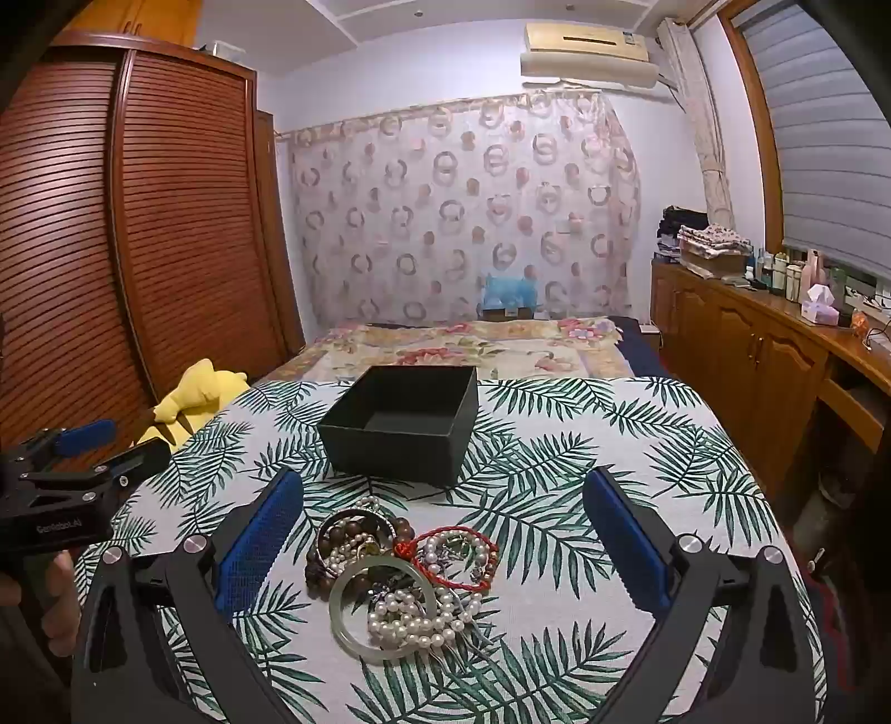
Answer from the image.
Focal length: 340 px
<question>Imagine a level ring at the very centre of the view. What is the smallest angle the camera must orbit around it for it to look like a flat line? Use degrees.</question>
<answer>24 degrees</answer>
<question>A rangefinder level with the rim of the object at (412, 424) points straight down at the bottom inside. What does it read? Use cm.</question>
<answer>5.4cm</answer>
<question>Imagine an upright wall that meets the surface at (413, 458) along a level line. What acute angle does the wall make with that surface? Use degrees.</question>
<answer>0 degrees</answer>
